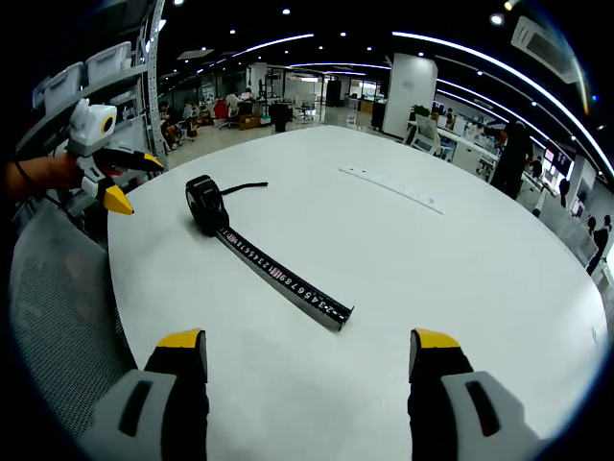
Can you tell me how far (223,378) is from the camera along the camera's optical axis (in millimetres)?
149

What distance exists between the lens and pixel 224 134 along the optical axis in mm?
3790

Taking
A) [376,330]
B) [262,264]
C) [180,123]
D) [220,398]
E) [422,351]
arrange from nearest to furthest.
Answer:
[422,351], [220,398], [376,330], [262,264], [180,123]

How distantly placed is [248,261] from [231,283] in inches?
1.51

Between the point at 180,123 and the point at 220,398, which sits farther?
the point at 180,123

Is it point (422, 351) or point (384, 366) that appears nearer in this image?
point (422, 351)

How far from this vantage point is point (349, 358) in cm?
17.6

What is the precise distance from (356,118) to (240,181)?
18.922ft

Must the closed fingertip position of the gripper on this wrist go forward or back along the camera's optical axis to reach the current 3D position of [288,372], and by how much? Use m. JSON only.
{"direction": "forward", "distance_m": 0.038}

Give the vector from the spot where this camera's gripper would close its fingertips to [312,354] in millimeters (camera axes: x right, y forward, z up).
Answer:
(-1, 54, -56)

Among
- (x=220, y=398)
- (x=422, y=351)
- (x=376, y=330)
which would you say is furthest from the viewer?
(x=376, y=330)

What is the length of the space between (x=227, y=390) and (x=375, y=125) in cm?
597.8

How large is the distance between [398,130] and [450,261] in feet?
17.802

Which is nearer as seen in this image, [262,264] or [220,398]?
[220,398]

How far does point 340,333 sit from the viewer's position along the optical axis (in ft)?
0.649

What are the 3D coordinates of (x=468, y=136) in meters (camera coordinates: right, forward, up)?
(3.955, 3.426, 2.492)

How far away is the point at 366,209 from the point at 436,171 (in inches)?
19.22

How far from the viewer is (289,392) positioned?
14.7 centimetres

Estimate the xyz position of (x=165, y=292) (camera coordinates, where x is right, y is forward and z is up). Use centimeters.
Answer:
(-19.3, 21.4, -7.4)

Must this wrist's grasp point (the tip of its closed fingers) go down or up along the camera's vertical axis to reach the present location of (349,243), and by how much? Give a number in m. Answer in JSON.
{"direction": "up", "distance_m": 0.052}

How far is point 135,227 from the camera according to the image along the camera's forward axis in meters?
0.310

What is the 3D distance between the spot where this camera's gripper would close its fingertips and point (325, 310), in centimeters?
8.3

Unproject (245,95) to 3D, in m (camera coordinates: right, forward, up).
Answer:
(-1.658, 4.100, 3.628)

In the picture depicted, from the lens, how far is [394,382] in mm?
153

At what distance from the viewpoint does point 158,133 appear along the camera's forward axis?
0.727m

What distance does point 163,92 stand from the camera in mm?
3419

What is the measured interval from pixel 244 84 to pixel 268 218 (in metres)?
6.531
